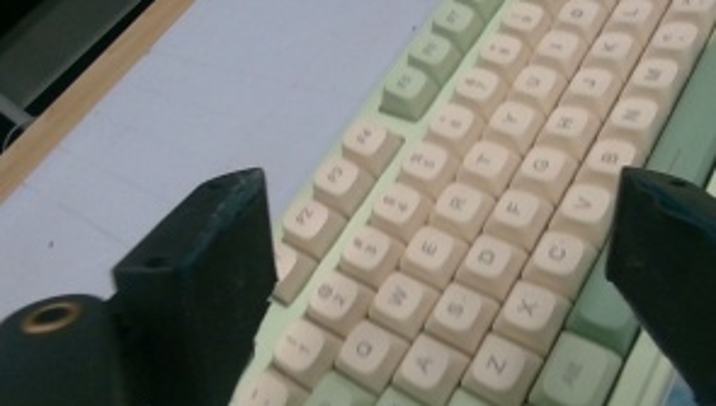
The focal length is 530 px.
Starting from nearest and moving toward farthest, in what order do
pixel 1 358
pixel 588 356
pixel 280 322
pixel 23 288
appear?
pixel 1 358 → pixel 588 356 → pixel 280 322 → pixel 23 288

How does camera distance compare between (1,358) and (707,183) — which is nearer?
(1,358)

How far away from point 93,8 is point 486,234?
1.69m

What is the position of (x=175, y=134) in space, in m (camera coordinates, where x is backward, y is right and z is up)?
(-0.322, -0.105, 0.039)

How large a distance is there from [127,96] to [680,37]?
0.33 metres

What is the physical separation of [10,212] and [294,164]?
0.650 feet

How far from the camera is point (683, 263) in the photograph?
3.21 inches

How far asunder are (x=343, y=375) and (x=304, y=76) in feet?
0.64

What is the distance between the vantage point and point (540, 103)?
0.609 feet

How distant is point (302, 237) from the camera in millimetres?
184

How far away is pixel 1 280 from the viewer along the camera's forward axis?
308 mm

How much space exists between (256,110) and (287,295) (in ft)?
0.50

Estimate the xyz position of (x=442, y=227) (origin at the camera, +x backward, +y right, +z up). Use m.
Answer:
(-0.173, 0.028, -0.008)

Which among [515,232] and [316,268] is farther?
[316,268]

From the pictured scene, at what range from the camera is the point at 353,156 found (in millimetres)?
198

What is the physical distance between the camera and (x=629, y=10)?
7.57 inches

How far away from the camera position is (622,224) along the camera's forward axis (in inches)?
3.91

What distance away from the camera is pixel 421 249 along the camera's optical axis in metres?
0.17

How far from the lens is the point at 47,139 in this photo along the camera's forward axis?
41.0cm

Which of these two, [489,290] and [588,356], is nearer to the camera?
[588,356]

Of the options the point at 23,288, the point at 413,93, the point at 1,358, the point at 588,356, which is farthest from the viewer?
the point at 23,288

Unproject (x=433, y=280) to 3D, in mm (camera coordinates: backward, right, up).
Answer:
(-164, 24, -25)

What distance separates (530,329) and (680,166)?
6.9 cm
